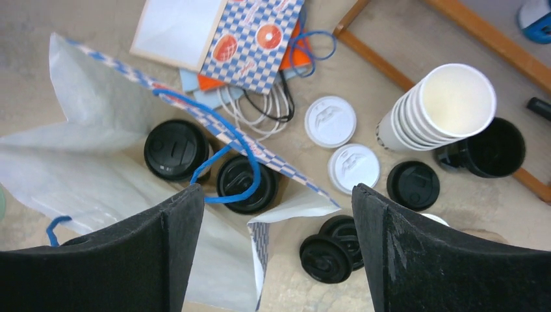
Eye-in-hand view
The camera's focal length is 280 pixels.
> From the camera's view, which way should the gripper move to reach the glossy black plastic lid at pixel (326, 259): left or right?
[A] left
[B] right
[B] right
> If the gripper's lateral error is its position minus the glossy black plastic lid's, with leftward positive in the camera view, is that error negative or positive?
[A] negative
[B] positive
[B] positive
